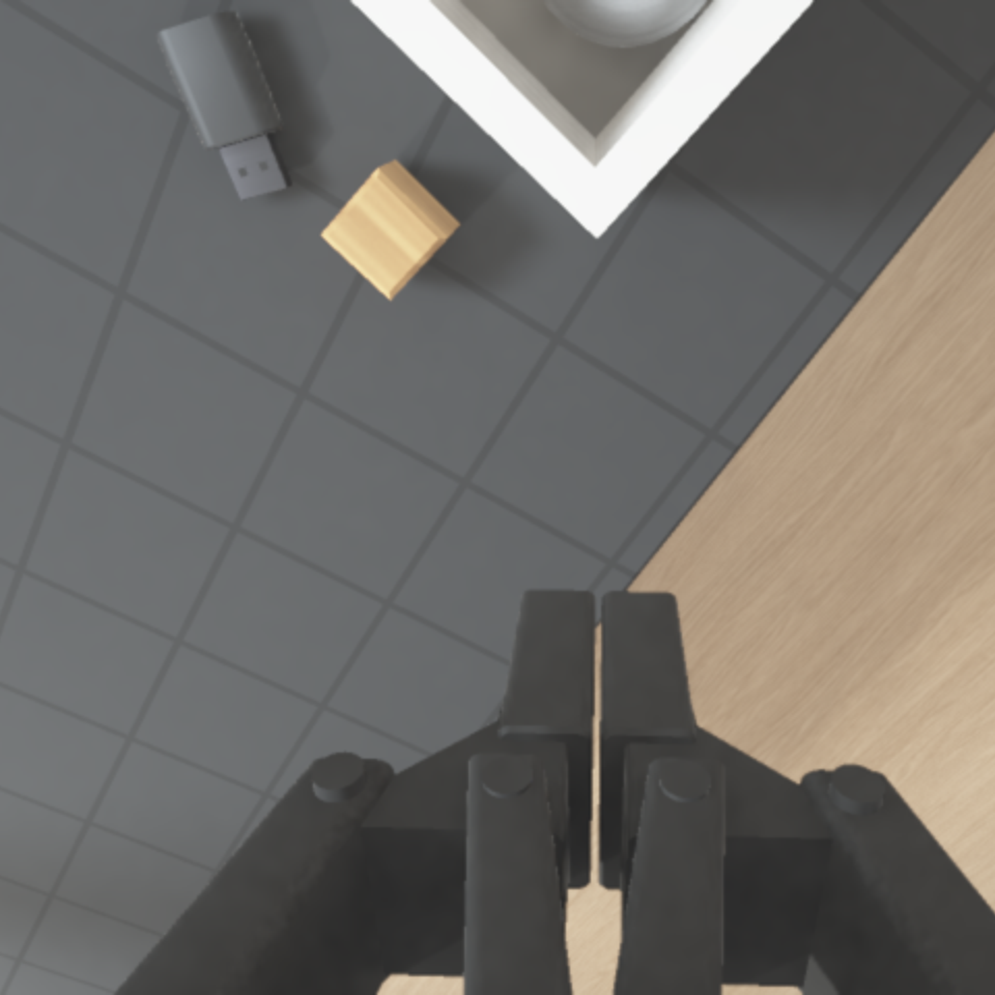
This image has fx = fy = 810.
Q: If the gripper were to line up with the cube, would it shift left or right?
A: right B: left
A: B
Q: Relative to the gripper, how far over to the left or right is the plug?
A: 3.3 inches right B: 3.3 inches left
A: B
Q: Horizontal alignment with pixel column 75, row 624 requires moving which way, left or right?
A: left B: right
A: A
Q: What's the distance from the claw tips to pixel column 473, row 579?
A: 3.0 inches B: 22.0 inches C: 5.8 inches D: 11.3 inches
A: C
